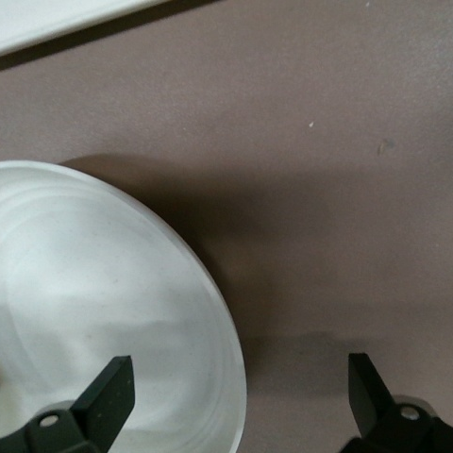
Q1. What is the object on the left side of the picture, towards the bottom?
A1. A round whitish dish or bowl

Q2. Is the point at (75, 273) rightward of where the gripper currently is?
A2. No

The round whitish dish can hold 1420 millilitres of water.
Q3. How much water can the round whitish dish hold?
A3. 1420 millilitres

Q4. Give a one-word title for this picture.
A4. Gripper

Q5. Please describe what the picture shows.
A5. Two black gripper fingers reach in from the bottom, one over a round whitish dish and the other over a plain brownish surface, with a white edge in the top left corner.

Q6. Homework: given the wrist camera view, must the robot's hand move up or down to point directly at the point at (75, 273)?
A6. up

